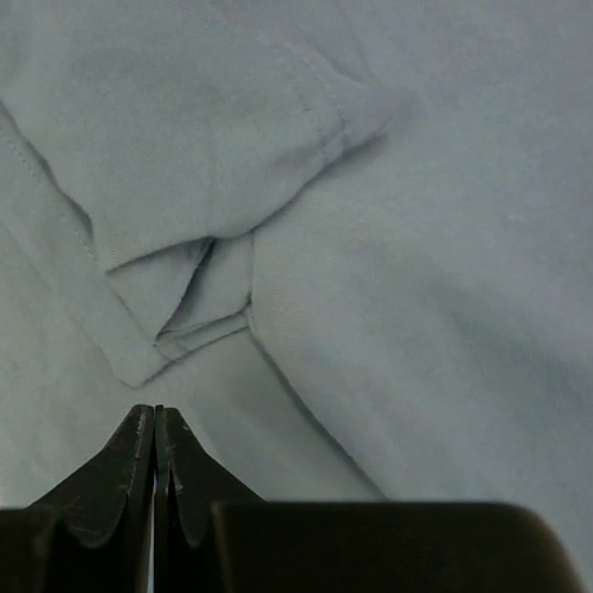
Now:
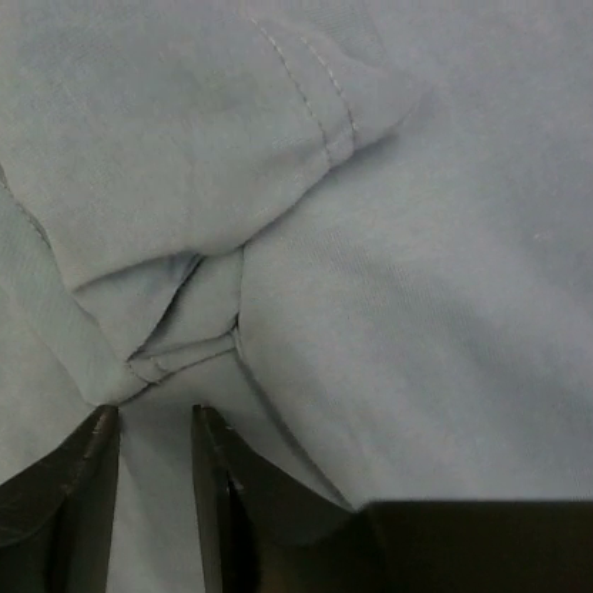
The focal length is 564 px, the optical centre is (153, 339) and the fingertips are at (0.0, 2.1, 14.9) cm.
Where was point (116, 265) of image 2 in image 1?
[147, 249]
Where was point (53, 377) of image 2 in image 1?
[89, 357]
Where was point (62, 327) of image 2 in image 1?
[96, 311]
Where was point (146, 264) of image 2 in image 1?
[171, 248]
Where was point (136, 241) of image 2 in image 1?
[165, 227]
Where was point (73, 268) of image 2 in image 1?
[109, 251]
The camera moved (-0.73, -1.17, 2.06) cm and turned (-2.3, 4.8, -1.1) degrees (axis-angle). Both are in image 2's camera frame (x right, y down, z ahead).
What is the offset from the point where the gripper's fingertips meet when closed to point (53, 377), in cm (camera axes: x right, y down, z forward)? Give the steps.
Match in image 1: (89, 357)
Lens distortion: small
Corrected for the turn = (89, 357) rotated by (2.3, -4.8, 1.1) degrees = (40, 333)
Parallax in y = 333 − 377 = -44 px
Pixels from centre = 333 − 339 = -6 px
Depth = (focal length × move down − pixels from centre × move ahead) / parallax = (564 × (-1.17) − (-6) × 2.06) / (-44) = (-659.88 − (-12.36)) / (-44) = -647.52 / (-44) = 14.7 cm
Right of the camera = (x − centre x) × depth / focal length = (53 − 153) × 14.7 / 564 = -2.6 cm
Down from the camera = (y − centre y) × depth / focal length = (377 − 339) × 14.7 / 564 = 1.0 cm
Offset = (right, down, depth) − fingertips = (-2.6, 1.0, 14.7) − (0.0, 2.1, 14.9) = (-2.6, -1.1, -0.2) cm
Is that point where the fingertips would close? maybe
